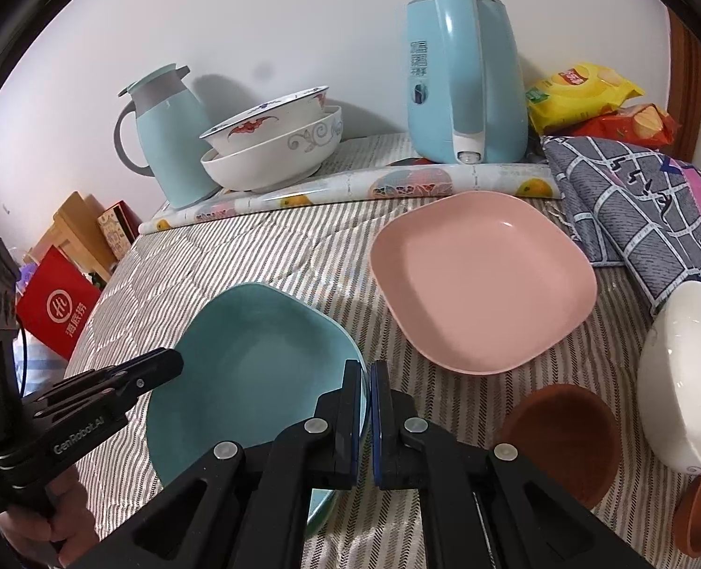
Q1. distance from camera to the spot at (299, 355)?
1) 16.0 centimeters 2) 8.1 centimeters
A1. 1)

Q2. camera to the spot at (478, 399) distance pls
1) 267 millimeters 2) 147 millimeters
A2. 2)

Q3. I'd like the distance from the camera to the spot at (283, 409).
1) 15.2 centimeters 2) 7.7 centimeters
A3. 1)

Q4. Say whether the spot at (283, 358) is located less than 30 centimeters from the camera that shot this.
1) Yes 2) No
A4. 1)

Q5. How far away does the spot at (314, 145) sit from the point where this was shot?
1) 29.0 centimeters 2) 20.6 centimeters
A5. 1)

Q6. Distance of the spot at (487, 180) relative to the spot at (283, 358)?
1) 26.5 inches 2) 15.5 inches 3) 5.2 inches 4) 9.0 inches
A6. 4)

